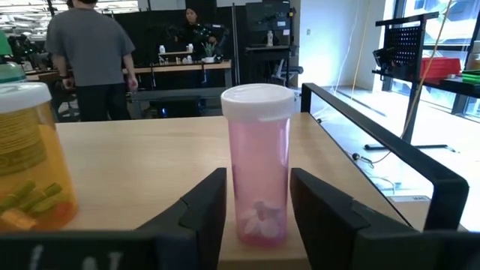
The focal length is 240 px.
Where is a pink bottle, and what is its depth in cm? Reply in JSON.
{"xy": [257, 104], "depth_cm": 8.5}
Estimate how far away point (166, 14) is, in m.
3.464
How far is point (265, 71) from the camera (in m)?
3.763
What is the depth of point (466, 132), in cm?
254.6
